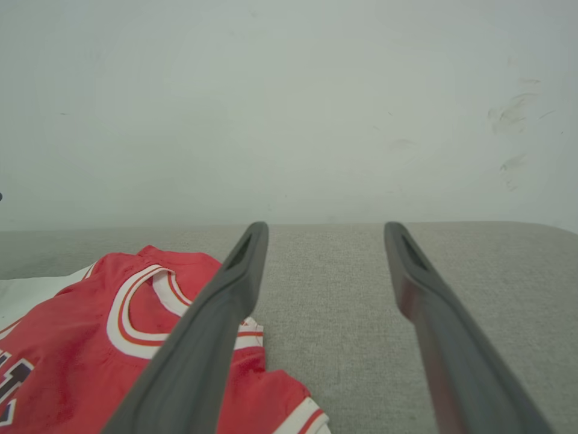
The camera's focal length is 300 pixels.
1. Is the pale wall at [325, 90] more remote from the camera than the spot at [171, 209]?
Nope
